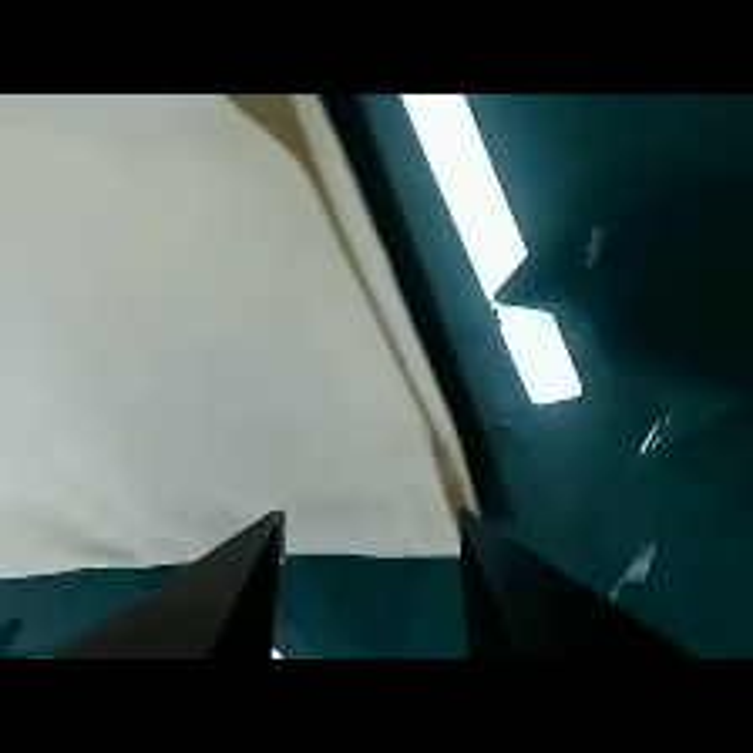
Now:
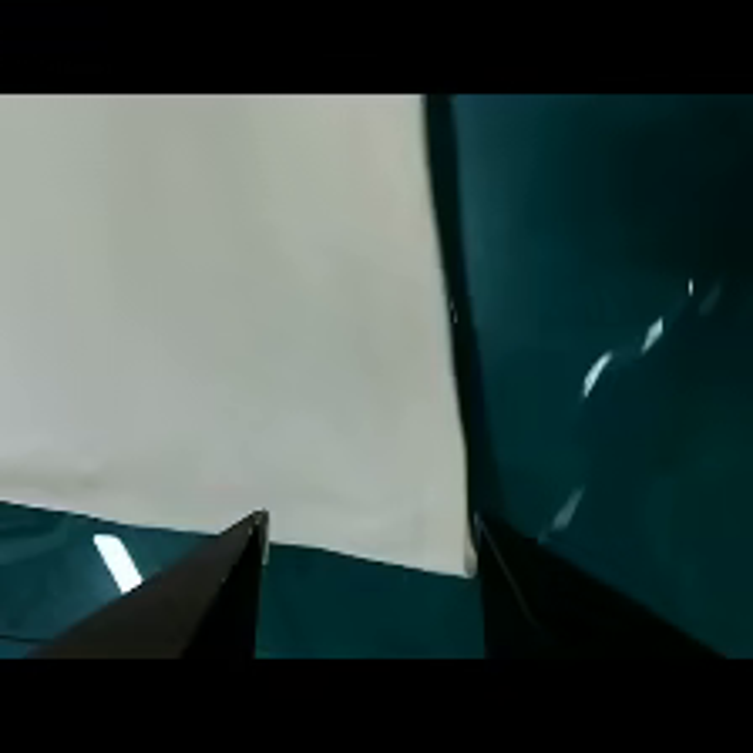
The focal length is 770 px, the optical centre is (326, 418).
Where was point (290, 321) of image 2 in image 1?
[239, 367]
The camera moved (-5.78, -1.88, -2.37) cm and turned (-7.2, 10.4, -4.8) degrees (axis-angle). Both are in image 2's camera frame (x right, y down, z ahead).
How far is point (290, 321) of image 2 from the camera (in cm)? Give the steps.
Match in image 1: (239, 367)
Lens distortion: small
Without the rotation = (239, 367) rotated by (7.2, -10.4, 4.8) degrees = (99, 251)
Parallax in x = 99 − 290 = -191 px
Pixels from centre = 99 − 326 = -227 px
Depth = (focal length × move right − pixels from centre × move ahead) ÷ parallax = (770 × (-5.78) − (-227) × (-2.37)) ÷ (-191) = (-4450.6 − 537.99) ÷ (-191) = -4988.59 ÷ (-191) = 26.1 cm
